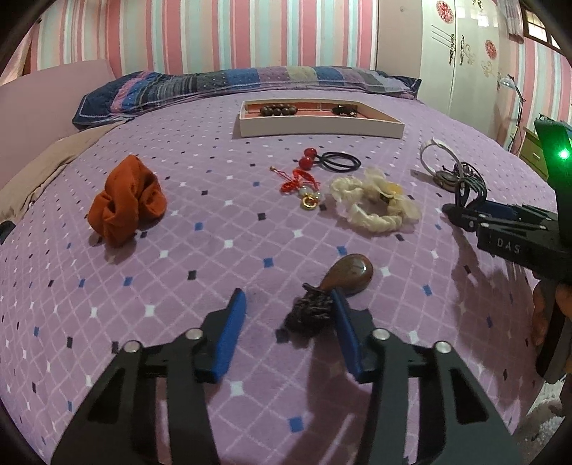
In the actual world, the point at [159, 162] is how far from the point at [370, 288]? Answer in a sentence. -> In the real scene, the point at [159, 162] and the point at [370, 288] are separated by 328 millimetres, point to point.
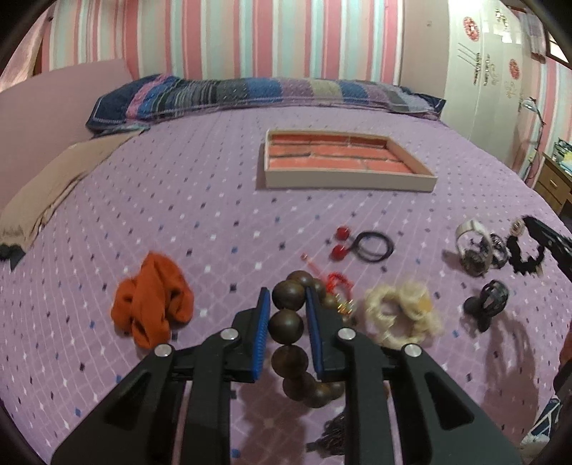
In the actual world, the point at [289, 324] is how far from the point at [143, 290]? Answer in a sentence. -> In the real scene, the point at [289, 324] and the point at [143, 290] are separated by 103 millimetres, point to point.
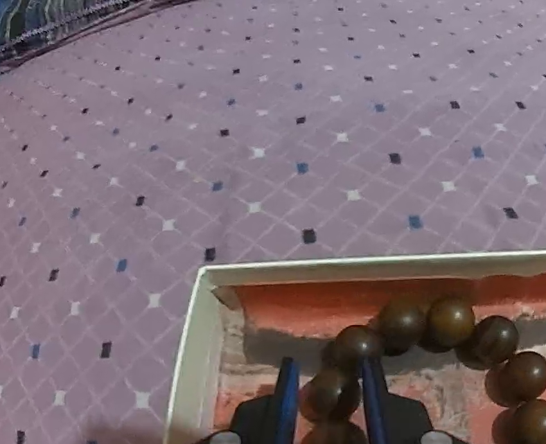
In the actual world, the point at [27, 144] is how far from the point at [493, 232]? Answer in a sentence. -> In the real scene, the point at [27, 144] and the point at [493, 232] are separated by 418 millimetres, point to point.
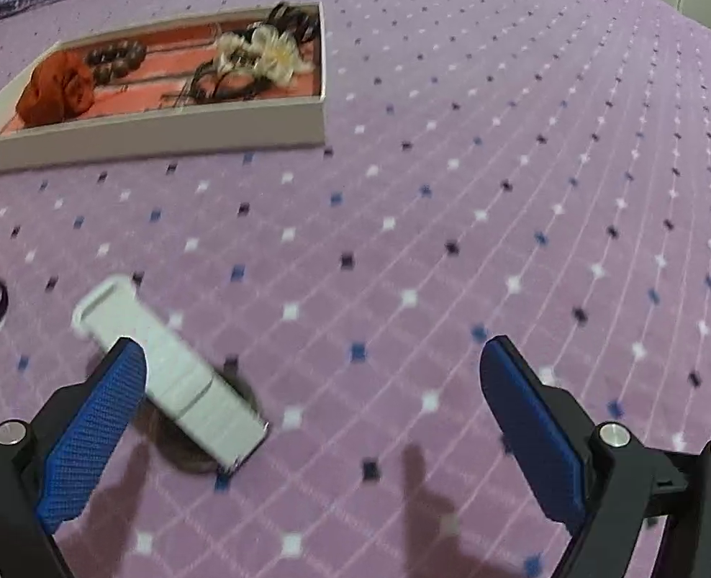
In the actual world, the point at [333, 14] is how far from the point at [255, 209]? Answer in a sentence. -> In the real scene, the point at [333, 14] and the point at [255, 209] are separated by 370 millimetres, point to point.
